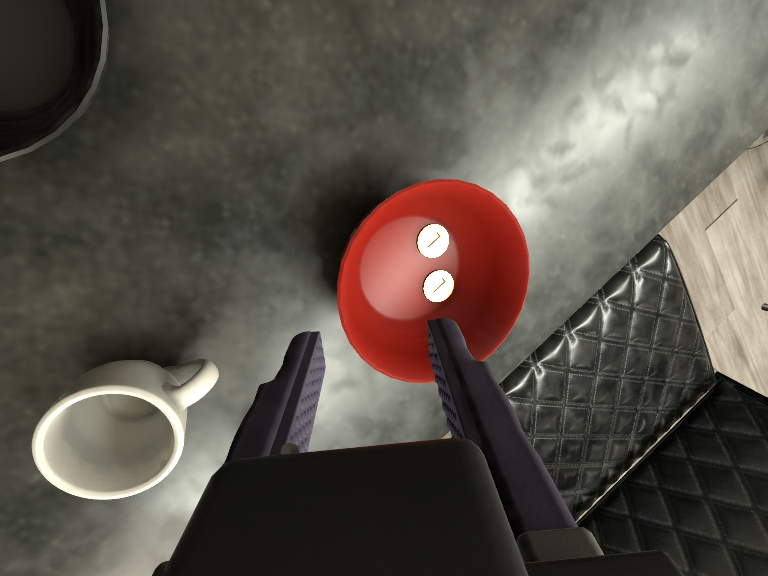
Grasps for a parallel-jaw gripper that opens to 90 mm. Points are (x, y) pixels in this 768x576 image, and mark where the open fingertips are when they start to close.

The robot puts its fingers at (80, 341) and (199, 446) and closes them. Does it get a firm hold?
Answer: Yes

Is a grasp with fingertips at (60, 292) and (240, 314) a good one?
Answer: No

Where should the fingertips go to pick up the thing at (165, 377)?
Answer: [[33, 406], [206, 428]]

